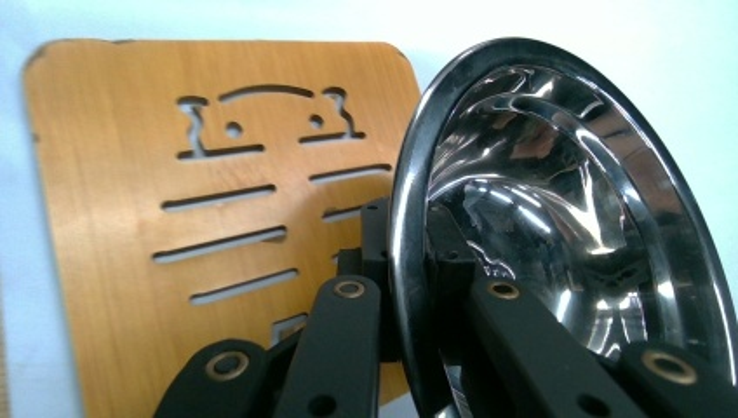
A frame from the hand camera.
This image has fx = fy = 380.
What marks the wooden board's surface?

Cut-out slots, small holes and curved shapes

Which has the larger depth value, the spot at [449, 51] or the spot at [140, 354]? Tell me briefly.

The spot at [449, 51] lies farther out.

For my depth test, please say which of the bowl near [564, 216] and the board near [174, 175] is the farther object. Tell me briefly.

That would be the bowl.

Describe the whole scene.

A shiny metal bowl is tilted on its side, with its rim between the black fingers of a gripper. Behind it to the left is a light brown wooden board with slots and curved shapes cut through it. The background is a plain, pale bluish-white surface.

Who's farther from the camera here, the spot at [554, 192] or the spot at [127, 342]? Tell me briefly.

The spot at [554, 192] is more distant.

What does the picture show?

A black gripper holds a shiny metal bowl by its rim beside a wooden board with cut-outs.

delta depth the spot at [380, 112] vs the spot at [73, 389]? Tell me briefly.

61mm, approximately.

